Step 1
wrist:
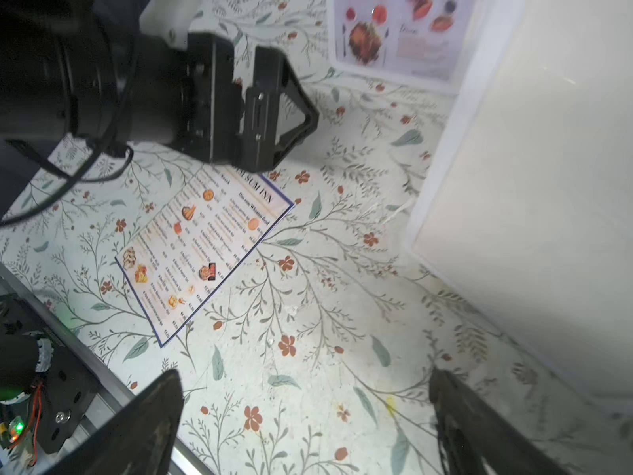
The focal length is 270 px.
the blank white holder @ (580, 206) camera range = 12.5 centimetres
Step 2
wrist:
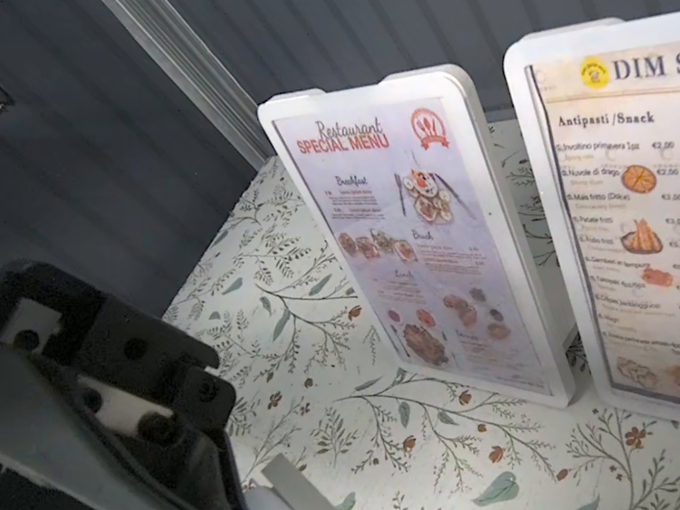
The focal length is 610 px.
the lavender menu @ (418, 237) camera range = 38.1 centimetres
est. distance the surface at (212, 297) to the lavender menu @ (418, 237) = 45.6 centimetres
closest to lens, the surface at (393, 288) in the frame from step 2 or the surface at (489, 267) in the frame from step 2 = The surface at (489, 267) in the frame from step 2
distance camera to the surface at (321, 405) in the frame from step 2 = 54.3 centimetres
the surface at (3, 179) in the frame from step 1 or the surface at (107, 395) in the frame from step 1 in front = The surface at (107, 395) in the frame from step 1
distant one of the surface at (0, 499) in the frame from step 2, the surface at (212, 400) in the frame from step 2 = The surface at (212, 400) in the frame from step 2
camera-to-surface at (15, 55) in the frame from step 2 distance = 78.6 centimetres
